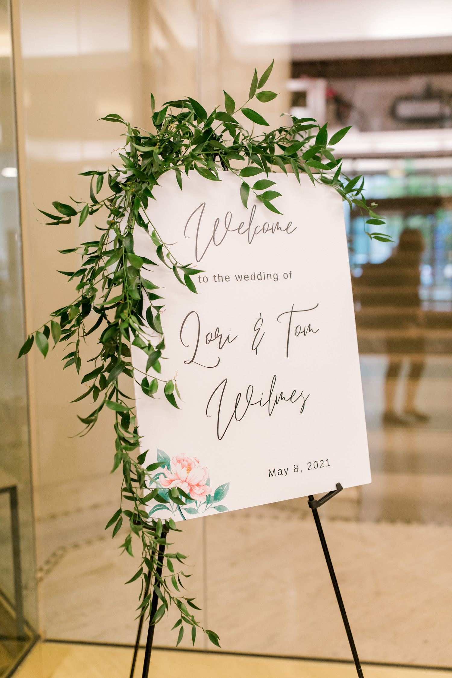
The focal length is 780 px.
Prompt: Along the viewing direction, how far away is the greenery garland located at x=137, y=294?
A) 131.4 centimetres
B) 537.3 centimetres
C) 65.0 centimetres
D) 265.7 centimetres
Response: A

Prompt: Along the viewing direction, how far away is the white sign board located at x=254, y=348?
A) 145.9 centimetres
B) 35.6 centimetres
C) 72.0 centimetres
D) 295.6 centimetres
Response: A

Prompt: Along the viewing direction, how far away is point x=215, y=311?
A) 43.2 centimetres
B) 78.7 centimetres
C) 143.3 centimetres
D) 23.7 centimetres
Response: C

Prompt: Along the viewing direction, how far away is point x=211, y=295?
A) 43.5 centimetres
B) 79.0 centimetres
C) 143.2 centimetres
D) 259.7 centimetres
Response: C

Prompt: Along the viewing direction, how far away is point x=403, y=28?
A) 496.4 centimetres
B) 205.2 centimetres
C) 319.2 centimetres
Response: B

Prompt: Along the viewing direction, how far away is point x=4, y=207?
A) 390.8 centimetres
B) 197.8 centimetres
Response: B

